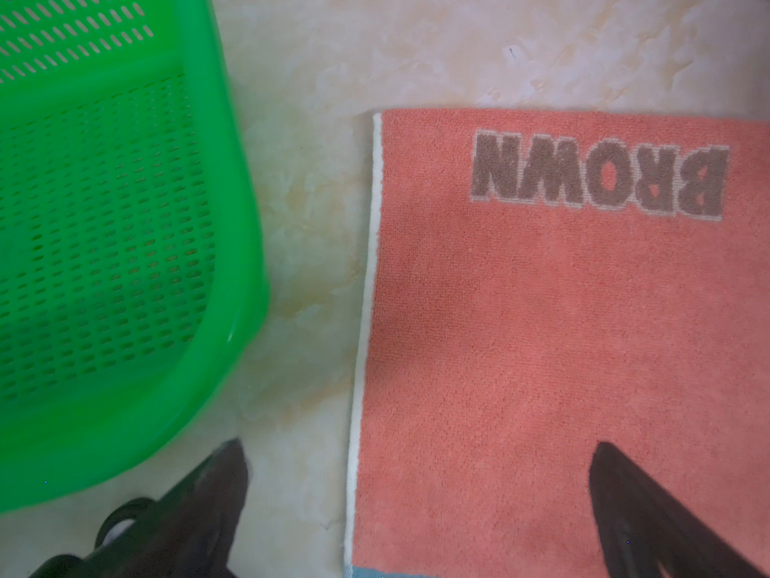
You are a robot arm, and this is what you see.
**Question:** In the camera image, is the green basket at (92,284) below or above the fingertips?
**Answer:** In the camera image, the green basket at (92,284) is above the fingertips.

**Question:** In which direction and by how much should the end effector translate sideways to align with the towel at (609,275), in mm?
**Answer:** The left/right displacement of the towel at (609,275) relative to the tool tip is 114 millimeters right.

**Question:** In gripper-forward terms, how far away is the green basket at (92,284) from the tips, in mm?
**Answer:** Depth-wise, along the approach, the green basket at (92,284) lies in front of the fingers by 127 millimeters.

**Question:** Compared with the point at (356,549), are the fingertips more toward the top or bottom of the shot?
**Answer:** The fingertips are nearer the top of the shot than the point at (356,549).

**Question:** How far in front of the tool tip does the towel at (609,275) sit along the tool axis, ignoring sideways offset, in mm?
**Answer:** The along-axis distance from the fingertips to the towel at (609,275) works out to 116 millimeters.

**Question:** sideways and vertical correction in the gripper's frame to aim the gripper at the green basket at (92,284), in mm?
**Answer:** To center the green basket at (92,284) on the tool axis, the gripper moves 192 millimeters left and 22 millimeters down.

